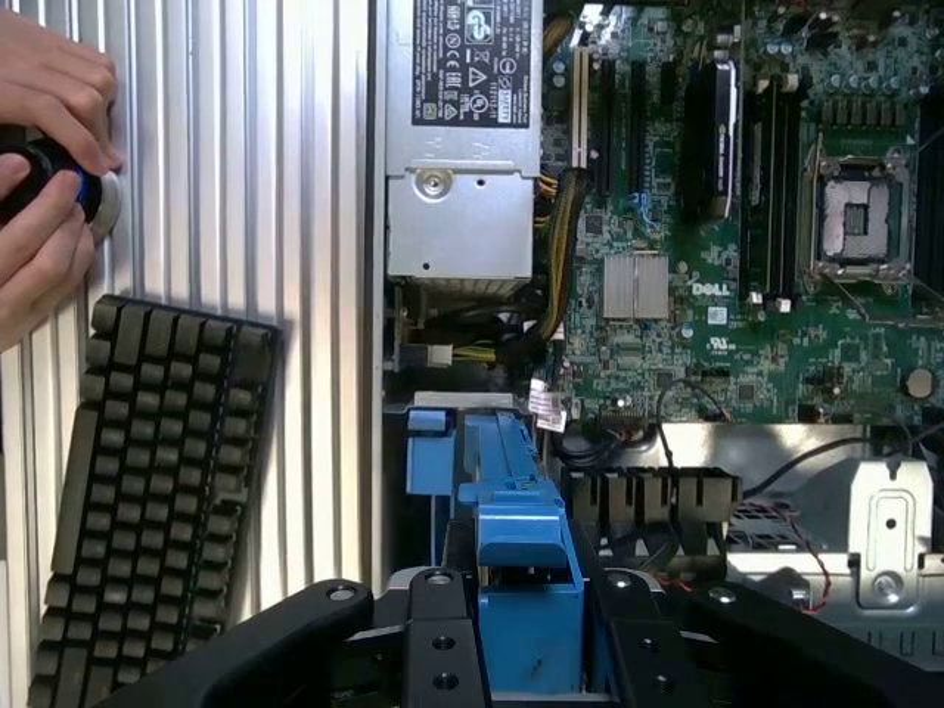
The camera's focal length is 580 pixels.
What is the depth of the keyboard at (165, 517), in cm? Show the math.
Real size ≈ 12.1 cm
Edge pixels: (63, 499), (241, 531)
Size in pixels = √((241 − 63)² + (531 − 499)²) = 181 px
Depth = focal length × real size / size in pixels = 580 × 12.1 / 181 = 38.8 cm
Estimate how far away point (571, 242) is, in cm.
32.1
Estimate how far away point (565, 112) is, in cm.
39.2
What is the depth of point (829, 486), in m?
0.345
